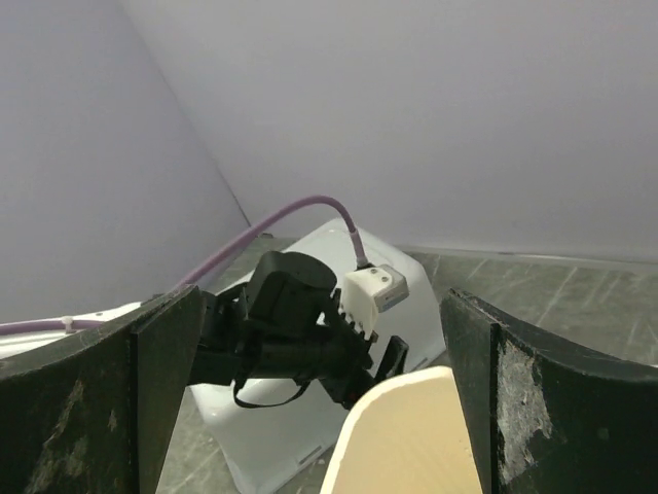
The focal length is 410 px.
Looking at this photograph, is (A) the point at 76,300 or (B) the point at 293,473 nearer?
(B) the point at 293,473

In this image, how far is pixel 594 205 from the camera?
629 millimetres

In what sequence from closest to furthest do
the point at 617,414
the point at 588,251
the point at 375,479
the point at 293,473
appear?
the point at 617,414, the point at 375,479, the point at 293,473, the point at 588,251

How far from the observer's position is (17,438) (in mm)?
61

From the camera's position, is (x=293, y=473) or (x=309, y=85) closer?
(x=293, y=473)

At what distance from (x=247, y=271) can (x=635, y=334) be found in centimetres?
78.5

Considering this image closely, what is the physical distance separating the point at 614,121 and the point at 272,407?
0.598 meters

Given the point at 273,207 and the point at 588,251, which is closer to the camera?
the point at 588,251

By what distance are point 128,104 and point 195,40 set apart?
197mm

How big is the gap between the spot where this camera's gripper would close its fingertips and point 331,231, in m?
0.610

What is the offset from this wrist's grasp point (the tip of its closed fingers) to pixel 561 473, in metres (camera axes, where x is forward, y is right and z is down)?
(-0.072, 0.047, 0.028)

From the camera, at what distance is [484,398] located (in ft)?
0.362

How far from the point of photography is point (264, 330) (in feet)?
1.179

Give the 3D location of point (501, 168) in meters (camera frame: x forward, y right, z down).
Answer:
(0.666, 0.272, -0.125)

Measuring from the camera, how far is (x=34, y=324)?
334 mm

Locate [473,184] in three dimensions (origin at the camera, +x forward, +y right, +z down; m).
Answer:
(0.713, 0.241, -0.105)

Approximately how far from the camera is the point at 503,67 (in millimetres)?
564

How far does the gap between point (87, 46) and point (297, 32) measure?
42.0 centimetres

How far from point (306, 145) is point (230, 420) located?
0.547 metres

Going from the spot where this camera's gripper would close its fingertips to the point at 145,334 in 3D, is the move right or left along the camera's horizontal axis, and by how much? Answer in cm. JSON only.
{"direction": "left", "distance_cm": 4.5}

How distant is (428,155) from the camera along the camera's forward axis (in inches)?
28.28

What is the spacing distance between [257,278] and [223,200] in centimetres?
75.4

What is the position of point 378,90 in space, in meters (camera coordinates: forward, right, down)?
(0.681, 0.071, -0.260)

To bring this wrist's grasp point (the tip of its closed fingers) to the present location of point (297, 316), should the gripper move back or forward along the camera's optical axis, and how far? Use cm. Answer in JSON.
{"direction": "forward", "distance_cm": 21.0}

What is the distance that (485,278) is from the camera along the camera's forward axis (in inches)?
28.69

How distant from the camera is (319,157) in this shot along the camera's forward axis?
0.850 meters

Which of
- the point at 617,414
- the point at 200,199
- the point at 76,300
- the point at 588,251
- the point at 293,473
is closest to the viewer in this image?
the point at 617,414
